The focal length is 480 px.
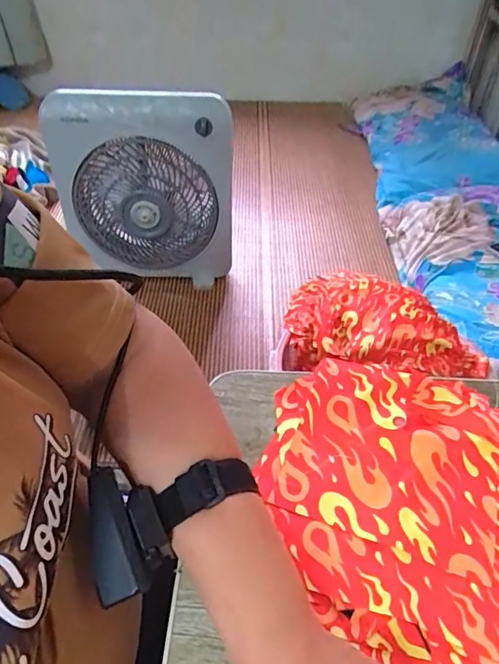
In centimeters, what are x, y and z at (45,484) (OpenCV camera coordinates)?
(-9.7, 7.3, 23.0)

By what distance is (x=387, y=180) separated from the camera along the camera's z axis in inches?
52.76

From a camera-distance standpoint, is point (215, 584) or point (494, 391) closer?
point (215, 584)

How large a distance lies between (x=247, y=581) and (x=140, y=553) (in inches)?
2.41

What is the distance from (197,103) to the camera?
78.4 cm

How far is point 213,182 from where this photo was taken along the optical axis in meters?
0.877

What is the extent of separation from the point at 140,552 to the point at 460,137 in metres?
1.480

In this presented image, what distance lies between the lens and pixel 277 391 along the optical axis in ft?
1.410

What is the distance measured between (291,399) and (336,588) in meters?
0.157

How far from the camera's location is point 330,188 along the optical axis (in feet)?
4.160

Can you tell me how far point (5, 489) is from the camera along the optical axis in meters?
0.209

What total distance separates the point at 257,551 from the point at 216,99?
0.735 meters

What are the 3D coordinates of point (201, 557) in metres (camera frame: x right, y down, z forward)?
(-0.026, 0.124, 0.264)

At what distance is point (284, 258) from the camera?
1.118m

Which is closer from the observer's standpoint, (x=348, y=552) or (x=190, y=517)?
(x=190, y=517)

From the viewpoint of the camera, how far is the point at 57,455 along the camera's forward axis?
0.795 ft

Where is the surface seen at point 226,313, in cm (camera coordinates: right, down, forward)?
(-4.9, -4.0, 101.0)

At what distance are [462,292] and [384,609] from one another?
30.10 inches

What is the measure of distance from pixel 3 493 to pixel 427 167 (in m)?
1.317

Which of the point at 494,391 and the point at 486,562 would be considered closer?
the point at 486,562

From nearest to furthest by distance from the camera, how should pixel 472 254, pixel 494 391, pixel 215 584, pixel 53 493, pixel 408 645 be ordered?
pixel 53 493 < pixel 215 584 < pixel 408 645 < pixel 494 391 < pixel 472 254

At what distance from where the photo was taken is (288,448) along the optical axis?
0.381 metres

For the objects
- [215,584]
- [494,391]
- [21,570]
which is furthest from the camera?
[494,391]
